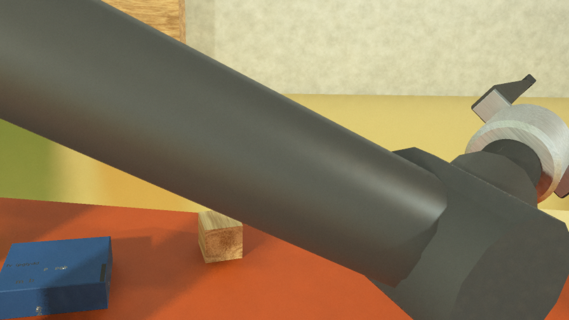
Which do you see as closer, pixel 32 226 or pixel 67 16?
pixel 67 16

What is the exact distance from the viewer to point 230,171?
0.227 meters

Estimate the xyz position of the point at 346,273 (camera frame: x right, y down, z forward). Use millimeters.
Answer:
(58, 106, 512)

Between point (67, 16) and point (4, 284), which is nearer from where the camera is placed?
point (67, 16)

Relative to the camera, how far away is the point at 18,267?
454 mm

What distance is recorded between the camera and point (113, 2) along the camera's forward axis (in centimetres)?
252.0

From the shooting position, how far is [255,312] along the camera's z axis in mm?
457

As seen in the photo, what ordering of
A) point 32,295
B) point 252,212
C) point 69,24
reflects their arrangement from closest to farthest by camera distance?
point 69,24 → point 252,212 → point 32,295

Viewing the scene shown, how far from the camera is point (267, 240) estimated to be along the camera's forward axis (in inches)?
22.02

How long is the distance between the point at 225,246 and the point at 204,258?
24mm

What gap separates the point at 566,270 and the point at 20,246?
0.426m

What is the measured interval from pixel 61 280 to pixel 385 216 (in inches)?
11.93

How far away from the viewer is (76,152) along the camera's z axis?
249.2 centimetres

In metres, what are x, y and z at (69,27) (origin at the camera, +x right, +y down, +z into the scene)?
(-0.080, -0.050, 0.206)

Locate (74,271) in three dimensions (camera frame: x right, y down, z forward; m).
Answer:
(-0.172, 0.091, 0.452)

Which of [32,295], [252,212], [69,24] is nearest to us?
[69,24]

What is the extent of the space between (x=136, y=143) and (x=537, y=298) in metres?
0.206

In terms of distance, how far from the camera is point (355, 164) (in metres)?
0.246

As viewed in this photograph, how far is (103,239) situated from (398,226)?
0.331 meters

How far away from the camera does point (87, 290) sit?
0.441 m

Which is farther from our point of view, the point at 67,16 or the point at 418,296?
the point at 418,296

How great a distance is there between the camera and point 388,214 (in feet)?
0.815

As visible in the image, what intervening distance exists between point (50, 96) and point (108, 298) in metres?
0.300
